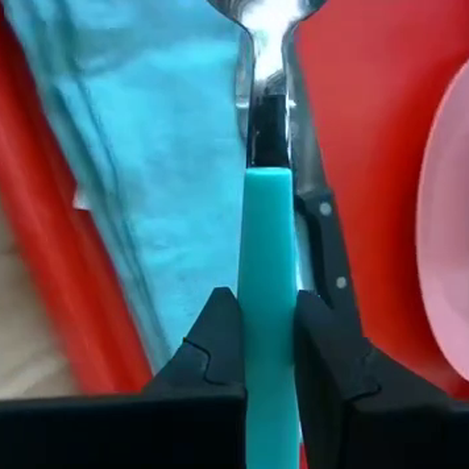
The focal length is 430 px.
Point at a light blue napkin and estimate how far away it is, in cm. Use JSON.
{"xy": [132, 59], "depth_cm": 16.3}
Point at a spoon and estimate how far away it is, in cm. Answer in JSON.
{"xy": [275, 245], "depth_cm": 9.7}
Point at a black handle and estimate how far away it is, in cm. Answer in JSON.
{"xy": [316, 202], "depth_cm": 22.5}
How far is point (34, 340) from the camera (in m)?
0.17
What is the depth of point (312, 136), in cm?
22.4
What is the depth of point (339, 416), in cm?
6.8
